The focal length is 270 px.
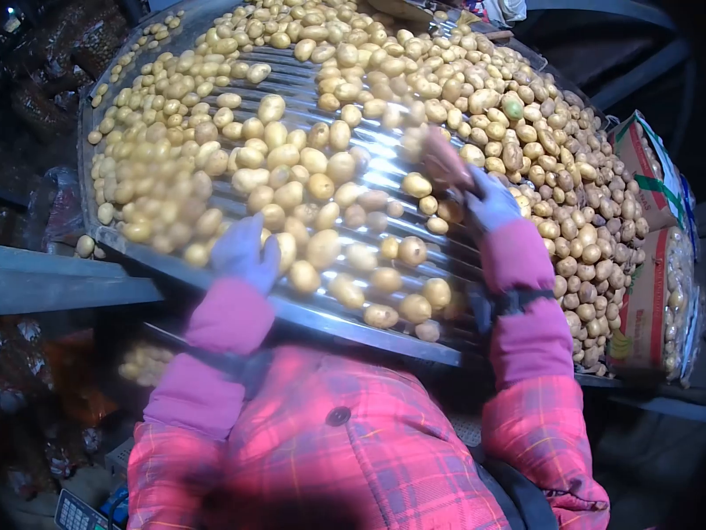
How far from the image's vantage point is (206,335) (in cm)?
27.1

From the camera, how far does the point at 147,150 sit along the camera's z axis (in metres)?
0.359

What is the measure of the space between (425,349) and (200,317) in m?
0.319

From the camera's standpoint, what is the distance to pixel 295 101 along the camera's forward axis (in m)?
0.462

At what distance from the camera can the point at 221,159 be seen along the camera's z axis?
1.275 feet

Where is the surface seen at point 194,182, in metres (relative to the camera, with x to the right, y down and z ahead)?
(-0.264, -0.139, 0.384)

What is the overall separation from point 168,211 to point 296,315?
0.278m

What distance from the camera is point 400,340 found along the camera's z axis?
1.271ft

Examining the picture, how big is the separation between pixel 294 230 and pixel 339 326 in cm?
15.8

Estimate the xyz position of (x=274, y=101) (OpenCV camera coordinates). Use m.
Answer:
(-0.139, -0.299, 0.415)

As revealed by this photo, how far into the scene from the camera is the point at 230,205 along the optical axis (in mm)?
425

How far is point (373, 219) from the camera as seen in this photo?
1.398ft

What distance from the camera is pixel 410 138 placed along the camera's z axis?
16.74 inches

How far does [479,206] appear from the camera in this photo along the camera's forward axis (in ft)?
1.156

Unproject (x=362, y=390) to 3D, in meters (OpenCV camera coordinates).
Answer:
(0.009, 0.106, 0.214)
